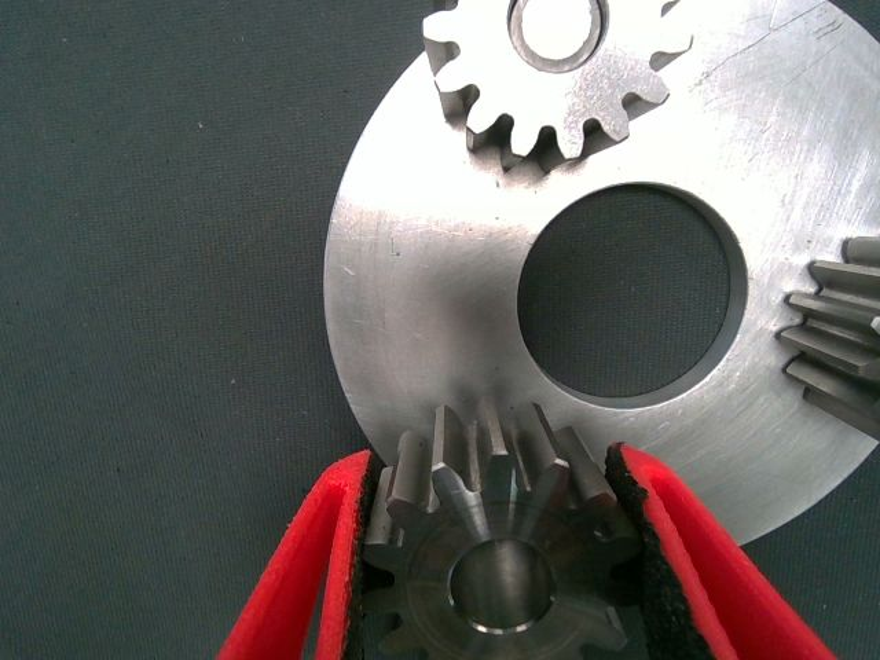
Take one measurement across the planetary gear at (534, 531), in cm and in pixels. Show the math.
Actual span ≈ 4.0 cm
Opposite edges: (367, 531), (634, 531)
Apparent span = 634 - 367 = 267 px
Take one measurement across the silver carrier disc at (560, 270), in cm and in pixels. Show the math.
Actual span ≈ 10.5 cm
Opposite edges: (326, 270), (807, 270)
Apparent span = 807 - 326 = 481 px
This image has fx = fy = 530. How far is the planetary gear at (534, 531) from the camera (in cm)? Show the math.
Depth = focal length × actual span / apparent span = 530 × 4.0 / 267 = 7.9 cm
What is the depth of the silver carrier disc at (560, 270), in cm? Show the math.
Depth = focal length × actual span / apparent span = 530 × 10.5 / 481 = 11.6 cm
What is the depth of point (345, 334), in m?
0.12
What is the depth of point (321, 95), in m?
0.12
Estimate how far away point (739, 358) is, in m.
0.12
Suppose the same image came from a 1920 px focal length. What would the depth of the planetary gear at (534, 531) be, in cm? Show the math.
Depth = focal length × actual span / apparent span = 1920 × 4.0 / 267 = 28.8 cm
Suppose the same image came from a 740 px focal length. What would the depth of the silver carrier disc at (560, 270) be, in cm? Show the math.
Depth = focal length × actual span / apparent span = 740 × 10.5 / 481 = 16.2 cm
